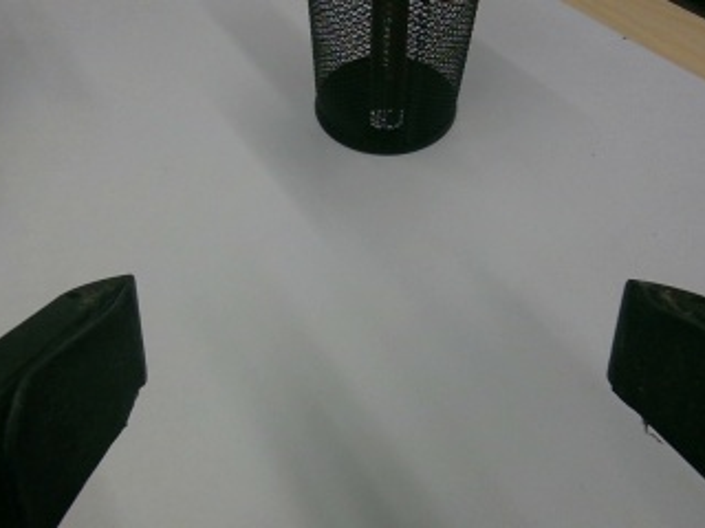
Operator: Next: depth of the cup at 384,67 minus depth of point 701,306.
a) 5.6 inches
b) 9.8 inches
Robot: a)
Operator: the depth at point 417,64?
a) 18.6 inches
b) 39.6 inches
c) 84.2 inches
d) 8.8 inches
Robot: d)
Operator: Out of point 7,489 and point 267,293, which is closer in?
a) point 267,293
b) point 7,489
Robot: b)
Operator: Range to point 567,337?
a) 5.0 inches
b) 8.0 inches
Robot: b)
